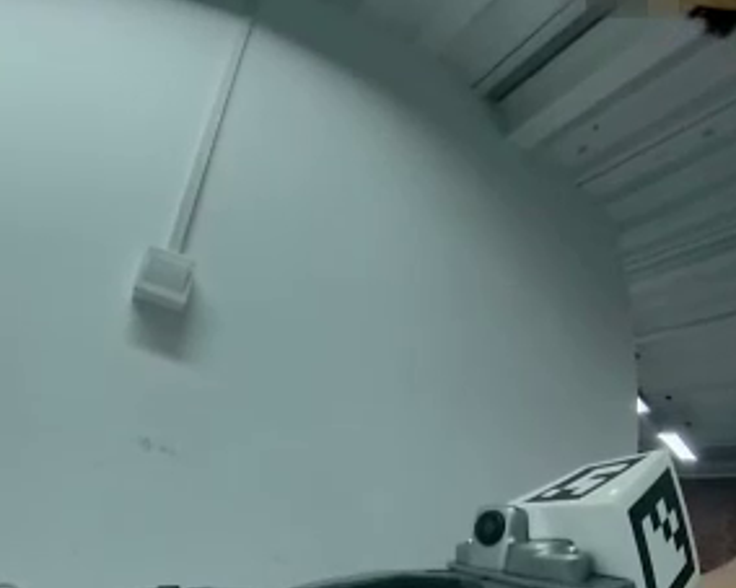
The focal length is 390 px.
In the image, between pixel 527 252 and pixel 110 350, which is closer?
pixel 110 350

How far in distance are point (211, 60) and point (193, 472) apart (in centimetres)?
89.3

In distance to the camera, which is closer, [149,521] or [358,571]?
[149,521]

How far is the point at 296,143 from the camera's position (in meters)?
0.90

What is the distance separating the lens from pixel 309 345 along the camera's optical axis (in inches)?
28.61

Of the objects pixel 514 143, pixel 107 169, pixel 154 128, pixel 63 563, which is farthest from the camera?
pixel 514 143

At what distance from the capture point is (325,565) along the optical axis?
598 millimetres

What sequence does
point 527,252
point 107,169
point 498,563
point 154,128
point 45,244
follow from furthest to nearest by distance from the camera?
point 527,252, point 154,128, point 107,169, point 45,244, point 498,563

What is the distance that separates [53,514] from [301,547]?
1.384 feet

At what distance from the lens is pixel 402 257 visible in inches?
38.62

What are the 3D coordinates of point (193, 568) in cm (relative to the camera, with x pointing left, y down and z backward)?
(23.2, 41.2, -45.1)

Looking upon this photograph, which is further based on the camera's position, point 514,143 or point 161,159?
point 514,143

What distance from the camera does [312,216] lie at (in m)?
0.84

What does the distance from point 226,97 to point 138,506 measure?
842mm

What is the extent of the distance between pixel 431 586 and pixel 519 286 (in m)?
1.24

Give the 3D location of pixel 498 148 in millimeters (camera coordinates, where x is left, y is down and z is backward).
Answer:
(-496, -532, -1573)

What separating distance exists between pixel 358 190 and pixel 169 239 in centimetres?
48.2

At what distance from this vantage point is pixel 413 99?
1310mm

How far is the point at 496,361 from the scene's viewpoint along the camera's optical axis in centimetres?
110.7

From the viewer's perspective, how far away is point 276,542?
0.55 m

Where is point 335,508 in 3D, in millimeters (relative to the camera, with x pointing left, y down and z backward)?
(34, 379, -650)

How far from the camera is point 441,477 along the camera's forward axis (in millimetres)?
849

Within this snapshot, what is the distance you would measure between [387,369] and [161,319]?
46.6 centimetres
